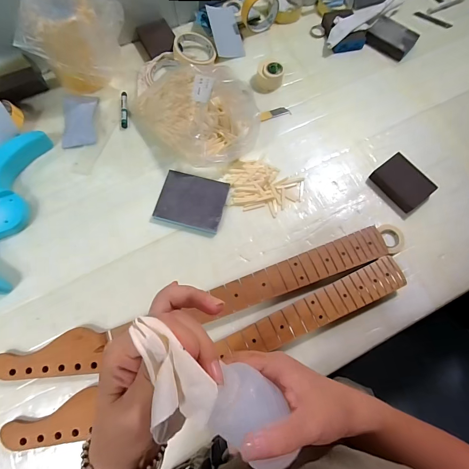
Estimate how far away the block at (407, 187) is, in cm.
58.0
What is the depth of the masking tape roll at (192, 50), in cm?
67.6
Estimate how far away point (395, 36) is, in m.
0.689
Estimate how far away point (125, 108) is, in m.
0.630
